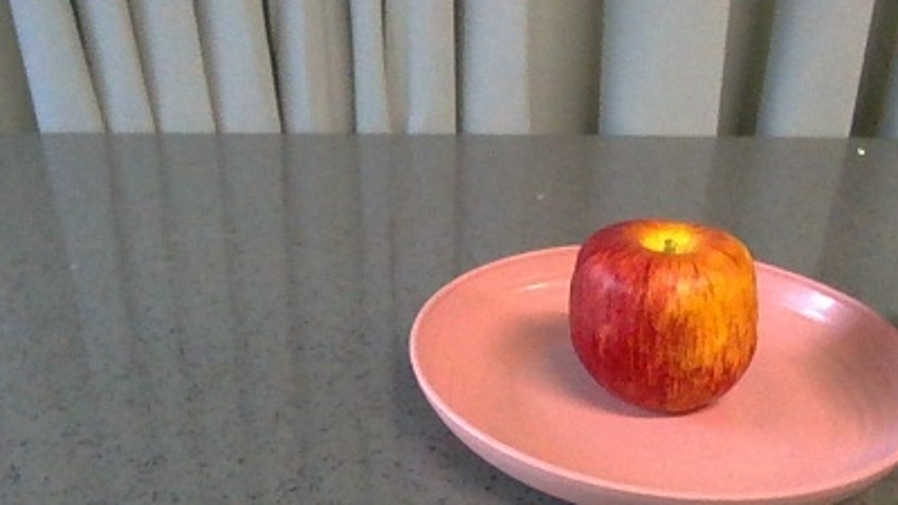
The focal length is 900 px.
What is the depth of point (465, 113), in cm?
71.7
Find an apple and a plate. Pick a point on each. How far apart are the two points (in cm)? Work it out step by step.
Apple: pixel (665, 290), depth ≈ 30.4 cm
Plate: pixel (829, 409), depth ≈ 34.3 cm
Gap across the image ≈ 8.3 cm
Depth gap = 34.3 - 30.4 = 3.9 cm
Straight-line distance = √(gap across the image² + depth gap²) = √(8.3² + 3.9²) = 9.2 cm
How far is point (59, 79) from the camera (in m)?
0.69
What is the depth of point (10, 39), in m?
0.69
